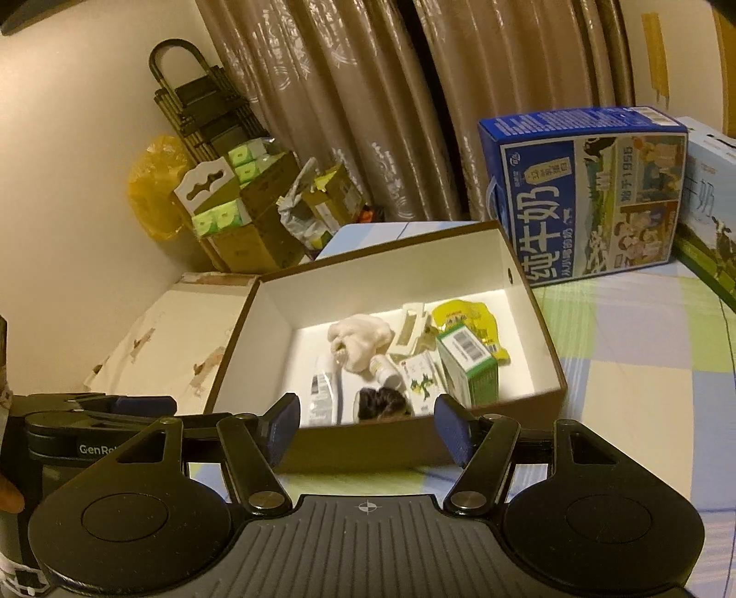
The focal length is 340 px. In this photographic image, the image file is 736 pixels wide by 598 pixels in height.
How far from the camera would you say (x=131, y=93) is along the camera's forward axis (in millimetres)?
1130

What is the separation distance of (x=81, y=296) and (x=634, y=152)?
190.0cm

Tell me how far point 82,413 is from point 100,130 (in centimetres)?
171.8

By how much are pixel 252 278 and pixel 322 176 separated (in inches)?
19.06

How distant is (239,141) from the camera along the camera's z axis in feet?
5.447

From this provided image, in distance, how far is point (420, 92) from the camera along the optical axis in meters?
1.182

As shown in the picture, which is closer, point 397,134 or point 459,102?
point 459,102

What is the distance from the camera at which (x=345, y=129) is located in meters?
1.547

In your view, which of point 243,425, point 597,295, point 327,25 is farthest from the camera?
point 327,25

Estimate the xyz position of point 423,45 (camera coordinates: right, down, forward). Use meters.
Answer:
(0.230, -1.113, 1.066)

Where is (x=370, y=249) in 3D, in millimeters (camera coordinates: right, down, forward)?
(4, -88, 438)

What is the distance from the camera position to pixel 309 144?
65.43 inches

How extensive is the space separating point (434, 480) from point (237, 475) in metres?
0.308

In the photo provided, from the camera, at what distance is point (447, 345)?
29.0 cm

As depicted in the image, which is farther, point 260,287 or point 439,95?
point 439,95

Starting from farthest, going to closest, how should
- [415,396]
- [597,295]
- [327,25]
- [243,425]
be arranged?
[327,25], [597,295], [415,396], [243,425]

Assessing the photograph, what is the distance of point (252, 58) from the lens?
1.374 meters

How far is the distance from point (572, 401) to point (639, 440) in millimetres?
94

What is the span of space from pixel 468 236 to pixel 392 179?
4.656 ft

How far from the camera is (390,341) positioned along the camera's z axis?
1.499 ft

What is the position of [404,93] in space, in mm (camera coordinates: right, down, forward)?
(155, -954, 1235)

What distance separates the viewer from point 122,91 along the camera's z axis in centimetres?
108.5
